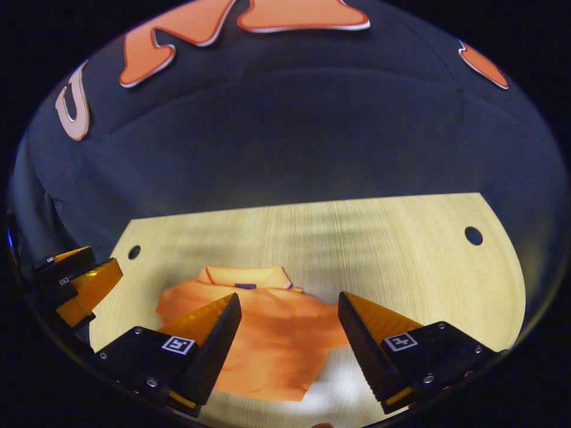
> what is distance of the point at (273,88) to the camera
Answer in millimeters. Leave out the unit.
203
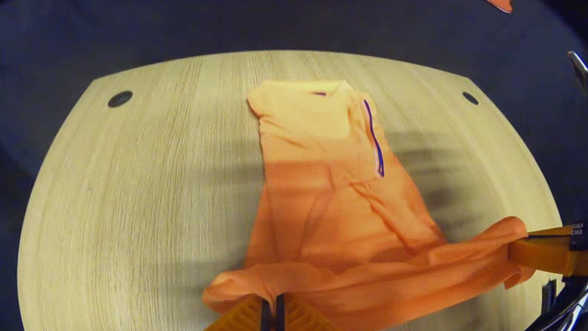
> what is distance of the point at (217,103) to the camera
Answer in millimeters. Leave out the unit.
392
